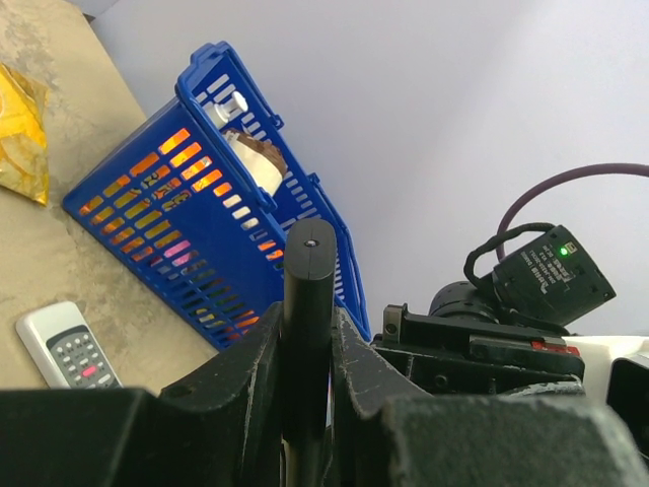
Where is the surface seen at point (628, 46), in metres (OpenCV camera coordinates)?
(0.474, -0.320, 0.624)

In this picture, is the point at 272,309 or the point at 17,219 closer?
the point at 272,309

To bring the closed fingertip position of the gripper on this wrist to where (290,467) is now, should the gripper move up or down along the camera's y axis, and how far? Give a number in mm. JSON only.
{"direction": "down", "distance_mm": 47}

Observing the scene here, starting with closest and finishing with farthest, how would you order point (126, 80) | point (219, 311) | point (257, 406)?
1. point (257, 406)
2. point (219, 311)
3. point (126, 80)

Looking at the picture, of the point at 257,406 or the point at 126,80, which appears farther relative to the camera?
the point at 126,80

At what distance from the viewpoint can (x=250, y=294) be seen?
49.9cm

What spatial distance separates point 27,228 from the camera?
381 millimetres

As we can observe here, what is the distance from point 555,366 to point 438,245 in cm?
58.1

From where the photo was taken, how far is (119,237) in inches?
18.02

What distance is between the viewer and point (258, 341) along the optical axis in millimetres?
104

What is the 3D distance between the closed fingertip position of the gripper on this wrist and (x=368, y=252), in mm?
627

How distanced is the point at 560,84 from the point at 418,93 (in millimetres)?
232

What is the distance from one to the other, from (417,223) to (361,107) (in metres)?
0.235

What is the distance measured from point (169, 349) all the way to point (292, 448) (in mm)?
411

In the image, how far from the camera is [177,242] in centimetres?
45.2

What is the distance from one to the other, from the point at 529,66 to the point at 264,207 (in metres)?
0.531

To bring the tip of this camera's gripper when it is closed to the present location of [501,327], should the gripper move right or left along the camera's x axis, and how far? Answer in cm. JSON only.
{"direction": "right", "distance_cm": 9.7}

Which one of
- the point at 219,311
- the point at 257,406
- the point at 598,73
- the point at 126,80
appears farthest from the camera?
the point at 126,80

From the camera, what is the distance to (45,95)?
456mm

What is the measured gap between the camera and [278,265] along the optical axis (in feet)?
1.532

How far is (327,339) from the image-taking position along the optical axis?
0.350 ft

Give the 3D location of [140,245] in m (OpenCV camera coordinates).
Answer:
(-0.221, -0.002, 0.456)

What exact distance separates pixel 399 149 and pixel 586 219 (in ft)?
1.190

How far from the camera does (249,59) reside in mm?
700

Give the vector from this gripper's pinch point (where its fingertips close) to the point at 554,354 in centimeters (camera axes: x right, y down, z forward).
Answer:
(11.2, 2.5, 3.3)

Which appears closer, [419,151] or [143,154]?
[143,154]

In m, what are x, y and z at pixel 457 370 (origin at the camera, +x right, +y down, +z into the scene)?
(0.061, 0.059, 0.188)
